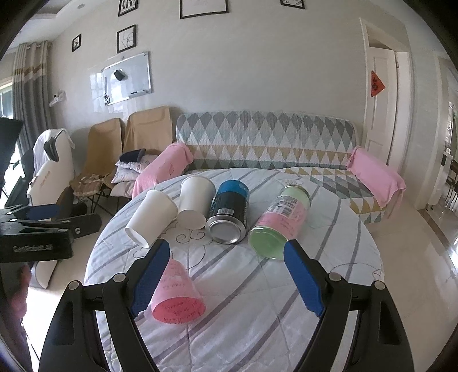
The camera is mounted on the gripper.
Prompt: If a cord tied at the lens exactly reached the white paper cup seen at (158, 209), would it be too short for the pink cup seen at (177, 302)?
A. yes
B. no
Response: B

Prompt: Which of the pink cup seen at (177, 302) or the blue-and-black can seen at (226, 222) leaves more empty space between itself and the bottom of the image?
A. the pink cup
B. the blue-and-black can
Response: B

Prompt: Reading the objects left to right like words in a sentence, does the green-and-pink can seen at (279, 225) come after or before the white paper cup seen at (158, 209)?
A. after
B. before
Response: A

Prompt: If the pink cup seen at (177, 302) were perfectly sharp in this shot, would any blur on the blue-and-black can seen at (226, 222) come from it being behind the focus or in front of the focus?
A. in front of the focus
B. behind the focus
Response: B

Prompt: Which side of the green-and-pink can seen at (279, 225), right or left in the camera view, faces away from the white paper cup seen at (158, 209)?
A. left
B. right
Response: B

